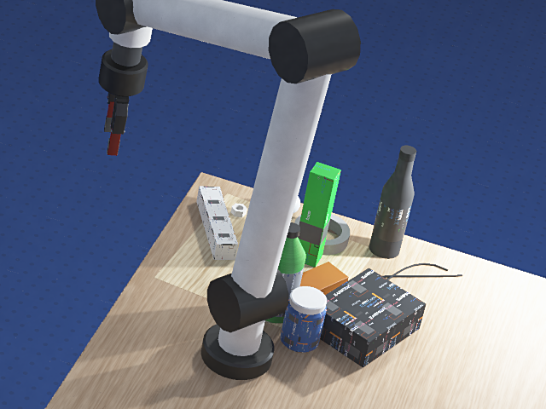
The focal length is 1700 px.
Operator: Guess how far the jar located at (304, 319) is from the lens. Answer in a sentence.
Robot: Seen from the camera, the jar located at (304, 319) lies at a depth of 2.91 meters.
Operator: Guess how far the point at (360, 310) is from the lens. Answer in a sentence.
Robot: Seen from the camera, the point at (360, 310) lies at a depth of 2.99 meters.
Operator: Guess how far the point at (294, 164) is from the lens. Answer in a sentence.
Robot: Seen from the camera, the point at (294, 164) lies at a depth of 2.63 meters.
Operator: Guess how far the box located at (369, 317) is from the lens. Answer in a sentence.
Robot: Seen from the camera, the box located at (369, 317) lies at a depth of 2.98 meters.
Operator: Guess how far the point at (301, 169) is from the lens. Answer in a sentence.
Robot: Seen from the camera, the point at (301, 169) lies at a depth of 2.65 meters.
